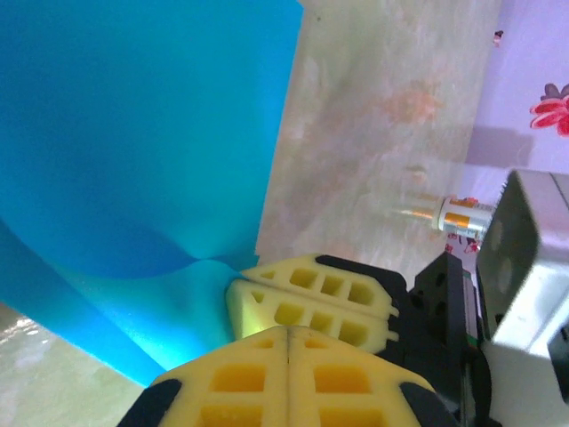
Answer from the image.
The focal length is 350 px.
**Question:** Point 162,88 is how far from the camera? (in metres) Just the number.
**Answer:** 0.103

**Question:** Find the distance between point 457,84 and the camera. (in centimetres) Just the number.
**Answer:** 41.7

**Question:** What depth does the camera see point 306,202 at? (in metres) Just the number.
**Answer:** 0.188

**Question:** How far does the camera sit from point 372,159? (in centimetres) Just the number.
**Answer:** 25.0

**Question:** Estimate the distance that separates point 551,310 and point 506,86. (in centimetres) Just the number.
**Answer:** 64.9

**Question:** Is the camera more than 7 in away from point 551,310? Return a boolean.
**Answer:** False

